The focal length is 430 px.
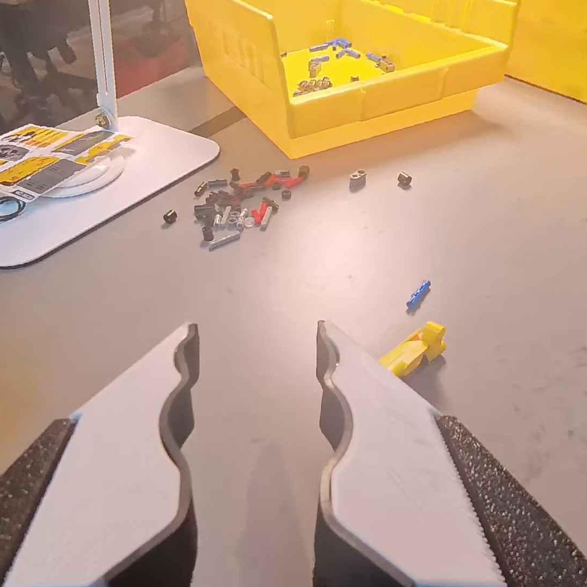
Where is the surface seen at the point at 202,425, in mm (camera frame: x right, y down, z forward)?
(-46, 67, 204)

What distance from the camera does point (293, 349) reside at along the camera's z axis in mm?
241

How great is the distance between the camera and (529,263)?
0.29 m

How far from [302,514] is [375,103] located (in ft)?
1.08

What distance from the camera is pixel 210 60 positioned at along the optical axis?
21.39 inches

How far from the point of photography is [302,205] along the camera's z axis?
0.35 meters

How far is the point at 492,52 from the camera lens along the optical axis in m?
0.41

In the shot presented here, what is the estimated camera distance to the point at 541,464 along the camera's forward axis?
0.18m

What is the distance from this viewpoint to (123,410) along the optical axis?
0.09 metres

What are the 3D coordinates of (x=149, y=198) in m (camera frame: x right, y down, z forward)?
(-0.122, -0.073, 0.377)

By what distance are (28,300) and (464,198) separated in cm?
31.7

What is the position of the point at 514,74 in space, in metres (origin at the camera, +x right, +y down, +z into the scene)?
(0.221, -0.210, 0.508)

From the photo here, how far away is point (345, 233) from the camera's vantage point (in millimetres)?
323

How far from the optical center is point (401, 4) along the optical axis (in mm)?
525
